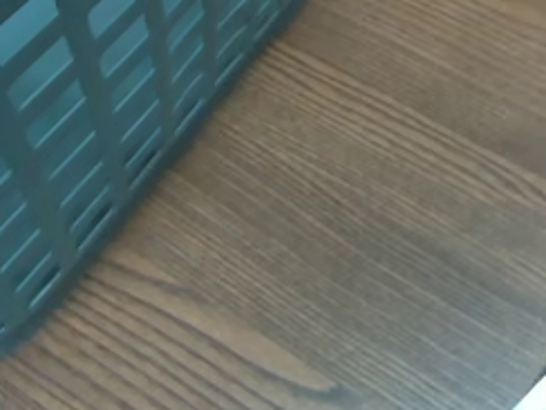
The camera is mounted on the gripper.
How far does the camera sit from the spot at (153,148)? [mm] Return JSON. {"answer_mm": 357}
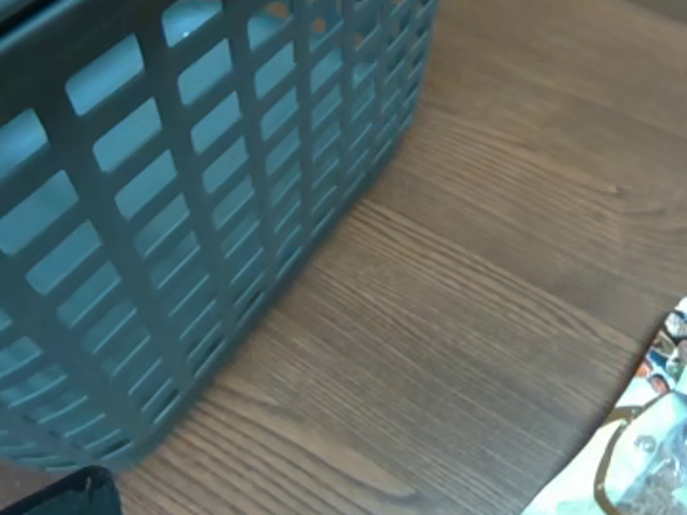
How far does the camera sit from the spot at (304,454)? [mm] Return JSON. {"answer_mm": 356}
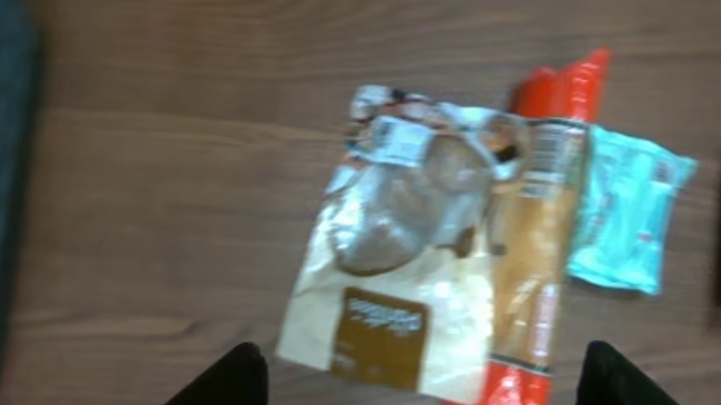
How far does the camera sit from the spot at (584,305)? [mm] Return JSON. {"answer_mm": 434}
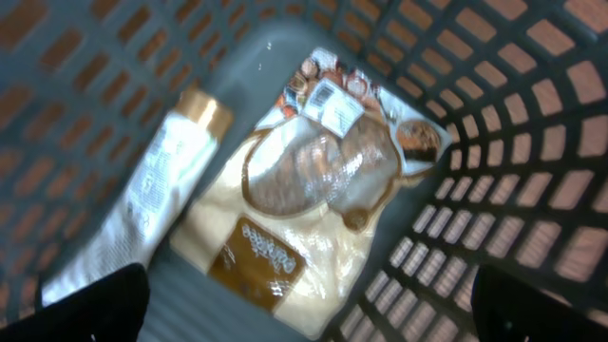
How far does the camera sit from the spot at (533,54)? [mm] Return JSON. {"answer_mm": 183}
